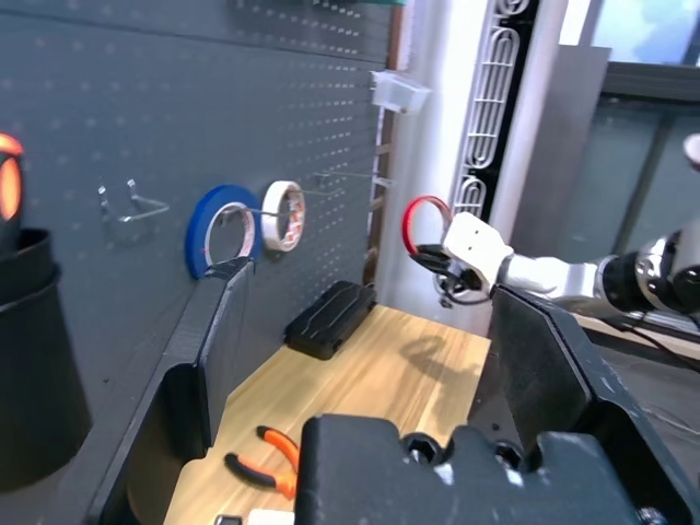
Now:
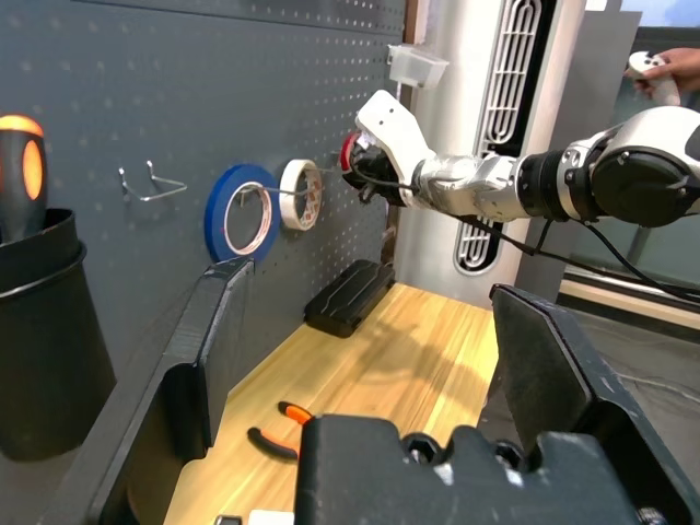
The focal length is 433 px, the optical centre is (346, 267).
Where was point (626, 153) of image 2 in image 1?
moved
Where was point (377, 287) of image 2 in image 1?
[359, 308]
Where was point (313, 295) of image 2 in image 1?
[294, 317]
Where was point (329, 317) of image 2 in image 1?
[310, 339]
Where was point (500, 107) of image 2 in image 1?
[479, 134]
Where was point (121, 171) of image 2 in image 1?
[102, 190]
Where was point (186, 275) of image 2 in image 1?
[165, 296]
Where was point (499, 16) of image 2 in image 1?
[478, 47]
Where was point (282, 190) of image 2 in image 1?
[265, 212]
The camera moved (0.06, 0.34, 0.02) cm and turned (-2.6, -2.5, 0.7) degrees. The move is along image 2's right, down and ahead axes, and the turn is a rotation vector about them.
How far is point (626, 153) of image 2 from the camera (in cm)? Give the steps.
In image 1: it moved, so can't triangulate
Estimated depth ≈ 32.3 cm
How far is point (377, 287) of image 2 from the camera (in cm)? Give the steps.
In image 1: (359, 308)
Lens distortion: small
Corrected for the turn = (359, 308) rotated by (2.6, 2.5, -0.7) degrees = (378, 288)
Disparity in x = 378 - 377 = 1 px, too small to triangulate
Estimated depth ≈ 71.7 cm
